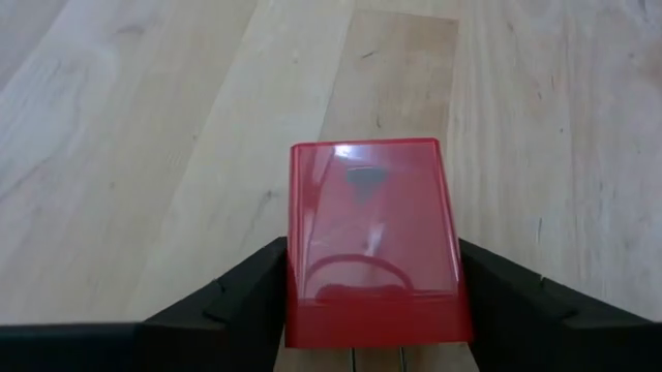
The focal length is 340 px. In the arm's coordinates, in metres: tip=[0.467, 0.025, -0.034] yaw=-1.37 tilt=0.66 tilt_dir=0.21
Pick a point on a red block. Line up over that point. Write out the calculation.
Red block: pixel (373, 238)
Where the gripper would land: (364, 248)
Gap right in the image ≈ 0.001 m
Gap up in the image ≈ -0.001 m
Image right, in the arm's axes = (cos(yaw), sin(yaw)) = (cos(-1.37), sin(-1.37)) = (0.199, -0.980)
Image up, in the arm's axes = (-sin(yaw), cos(yaw)) = (0.980, 0.199)
Move = gap right * image right + gap up * image up = 0.001 * (0.199, -0.980) + (-0.001) * (0.980, 0.199) = (-0.001, -0.001) m
Target = tip + move = (0.467, 0.025) + (-0.001, -0.001) = (0.466, 0.024) m
Distance to move = sqrt((-0.001)^2 + (-0.001)^2) = 0.001 m
Lined up before moving (within 0.02 m)? 0.001 < 0.02, so yes
